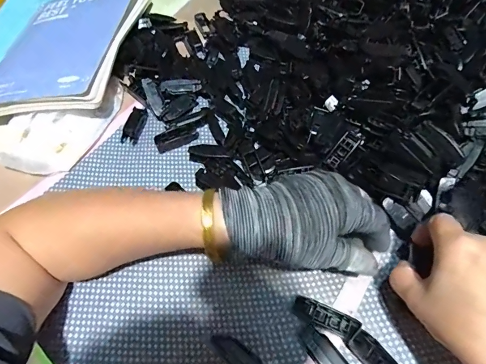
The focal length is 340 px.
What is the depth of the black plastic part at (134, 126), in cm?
39.1
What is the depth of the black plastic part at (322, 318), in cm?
28.2
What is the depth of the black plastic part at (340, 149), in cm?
32.5
